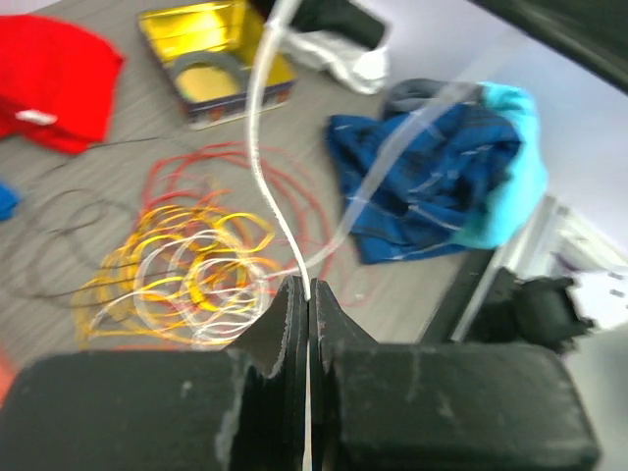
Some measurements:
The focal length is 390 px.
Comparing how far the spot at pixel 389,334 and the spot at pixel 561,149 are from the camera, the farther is the spot at pixel 561,149.
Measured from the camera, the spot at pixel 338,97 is 644 mm away.
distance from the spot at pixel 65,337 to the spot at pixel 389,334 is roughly 372 mm
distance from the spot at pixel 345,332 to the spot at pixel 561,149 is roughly 695 mm
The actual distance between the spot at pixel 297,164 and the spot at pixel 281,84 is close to 114 mm.
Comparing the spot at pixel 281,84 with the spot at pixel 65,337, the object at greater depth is the spot at pixel 281,84.
